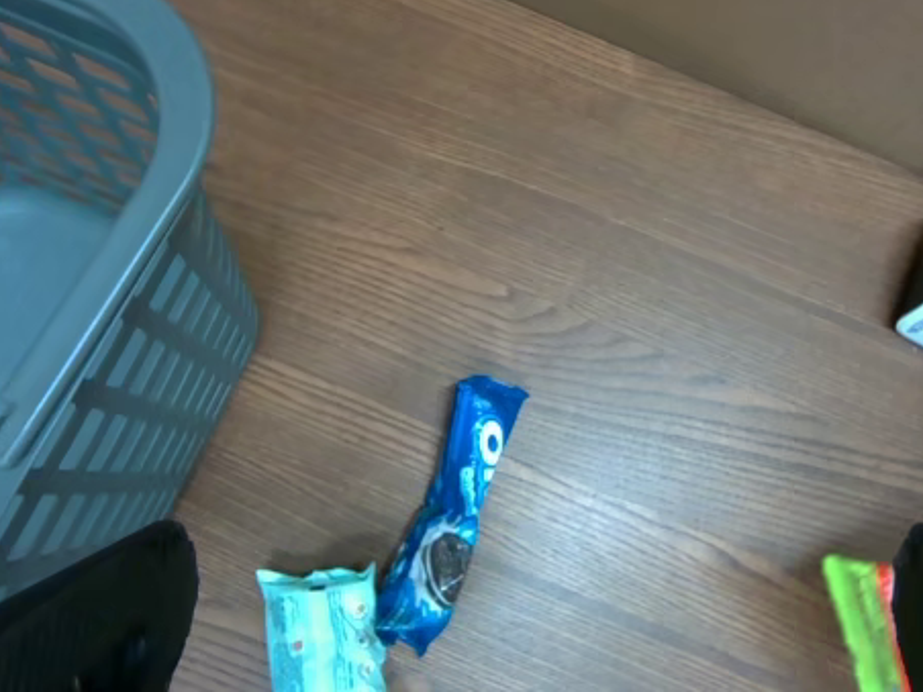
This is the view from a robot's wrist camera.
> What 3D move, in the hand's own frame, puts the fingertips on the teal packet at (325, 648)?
To get to the teal packet at (325, 648): 131 mm to the left, 286 mm down and 208 mm forward.
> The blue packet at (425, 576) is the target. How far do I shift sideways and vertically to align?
73 mm to the left and 262 mm down to line up with the blue packet at (425, 576).
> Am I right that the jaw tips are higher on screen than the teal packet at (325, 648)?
Yes.
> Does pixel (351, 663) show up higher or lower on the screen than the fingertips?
In the picture, pixel (351, 663) appears lower than the fingertips.
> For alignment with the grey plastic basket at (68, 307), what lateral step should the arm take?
153 mm to the left or so.
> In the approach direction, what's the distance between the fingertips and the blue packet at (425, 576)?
I'd say 243 mm.
